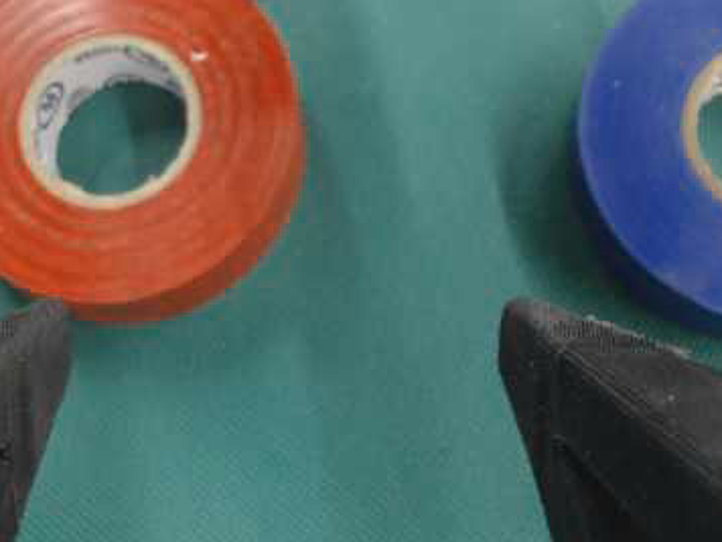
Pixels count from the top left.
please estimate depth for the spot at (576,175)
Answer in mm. 252
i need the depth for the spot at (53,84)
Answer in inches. 10.1
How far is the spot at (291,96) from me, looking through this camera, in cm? 24.9
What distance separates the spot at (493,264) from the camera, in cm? 26.0
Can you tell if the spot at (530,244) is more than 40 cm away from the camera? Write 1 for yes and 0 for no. 0
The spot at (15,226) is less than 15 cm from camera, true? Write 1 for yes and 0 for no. 0
